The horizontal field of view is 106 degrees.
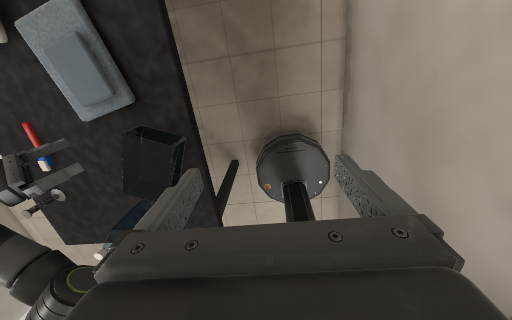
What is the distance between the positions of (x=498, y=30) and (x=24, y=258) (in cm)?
103.6

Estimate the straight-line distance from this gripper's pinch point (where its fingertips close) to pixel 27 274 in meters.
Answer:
0.474

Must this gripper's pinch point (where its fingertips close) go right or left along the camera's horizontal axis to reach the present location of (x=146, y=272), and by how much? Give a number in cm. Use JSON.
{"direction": "left", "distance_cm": 4.3}

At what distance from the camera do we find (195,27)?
1.248 m

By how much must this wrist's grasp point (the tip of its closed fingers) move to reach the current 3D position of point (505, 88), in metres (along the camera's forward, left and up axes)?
(0.250, -0.522, 0.162)

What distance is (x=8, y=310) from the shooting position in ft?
6.373

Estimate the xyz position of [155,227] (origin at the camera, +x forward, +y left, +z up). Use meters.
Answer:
(0.101, 0.052, -0.035)

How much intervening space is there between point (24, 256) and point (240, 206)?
4.977ft

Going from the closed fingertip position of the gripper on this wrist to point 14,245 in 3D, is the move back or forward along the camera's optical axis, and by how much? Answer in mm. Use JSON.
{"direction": "forward", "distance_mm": 188}

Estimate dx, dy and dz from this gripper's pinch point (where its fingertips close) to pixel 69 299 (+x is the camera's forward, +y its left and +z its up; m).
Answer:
(0.157, 0.315, -0.220)

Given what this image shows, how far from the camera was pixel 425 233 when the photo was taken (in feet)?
0.206

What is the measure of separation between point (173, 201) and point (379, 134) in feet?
3.440

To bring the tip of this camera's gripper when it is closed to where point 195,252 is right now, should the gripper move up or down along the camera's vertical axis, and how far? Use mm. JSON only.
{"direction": "down", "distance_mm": 22}

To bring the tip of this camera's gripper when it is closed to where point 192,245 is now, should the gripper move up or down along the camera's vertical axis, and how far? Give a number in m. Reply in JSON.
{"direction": "down", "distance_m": 0.021}

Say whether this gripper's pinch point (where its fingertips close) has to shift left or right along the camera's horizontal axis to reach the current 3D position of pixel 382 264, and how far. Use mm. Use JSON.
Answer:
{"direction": "right", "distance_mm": 28}

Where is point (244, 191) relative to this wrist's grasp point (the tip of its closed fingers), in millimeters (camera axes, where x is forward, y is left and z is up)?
(1581, 111, -272)

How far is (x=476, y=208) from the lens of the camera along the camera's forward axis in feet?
1.643

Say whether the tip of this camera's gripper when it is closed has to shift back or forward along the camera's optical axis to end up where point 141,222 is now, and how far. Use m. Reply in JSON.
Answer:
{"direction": "back", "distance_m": 0.058}

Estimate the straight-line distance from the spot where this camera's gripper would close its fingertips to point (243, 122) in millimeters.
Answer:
1358

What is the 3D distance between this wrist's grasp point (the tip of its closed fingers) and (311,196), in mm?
1334
